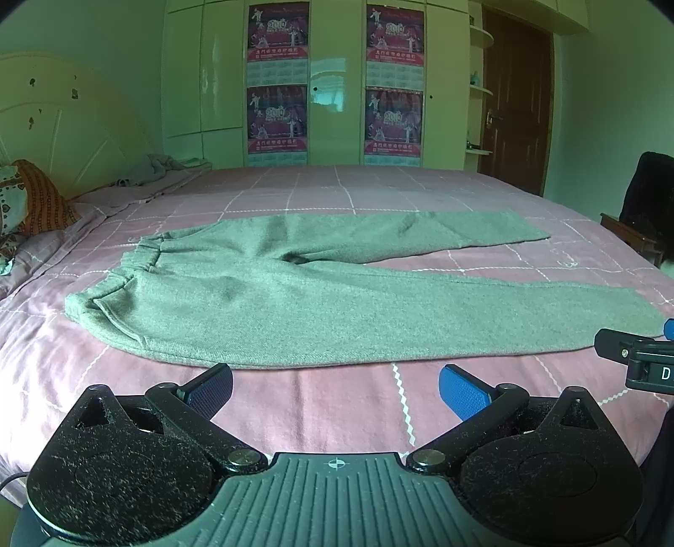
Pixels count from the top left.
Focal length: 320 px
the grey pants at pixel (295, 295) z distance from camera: 356mm
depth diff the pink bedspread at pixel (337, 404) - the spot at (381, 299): -119mm
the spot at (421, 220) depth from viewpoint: 600mm
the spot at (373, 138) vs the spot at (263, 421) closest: the spot at (263, 421)
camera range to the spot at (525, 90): 2385mm
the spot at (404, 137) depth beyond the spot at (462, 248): 1544mm
